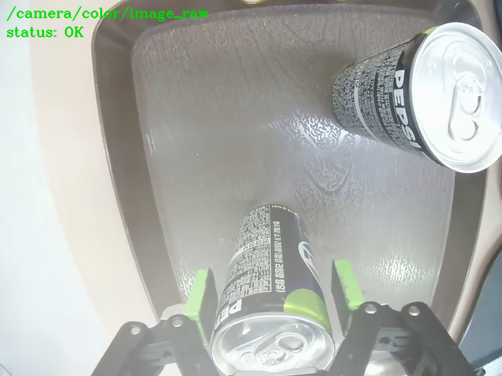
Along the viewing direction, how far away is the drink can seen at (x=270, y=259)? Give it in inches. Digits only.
5.5

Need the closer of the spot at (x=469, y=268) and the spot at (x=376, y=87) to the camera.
spot at (x=376, y=87)

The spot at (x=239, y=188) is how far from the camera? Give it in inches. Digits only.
8.1

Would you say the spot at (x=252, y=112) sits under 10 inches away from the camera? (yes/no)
yes

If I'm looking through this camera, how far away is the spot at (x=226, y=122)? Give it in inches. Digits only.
7.6

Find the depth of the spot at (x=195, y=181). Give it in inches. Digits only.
8.0

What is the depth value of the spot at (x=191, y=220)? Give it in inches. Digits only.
8.4

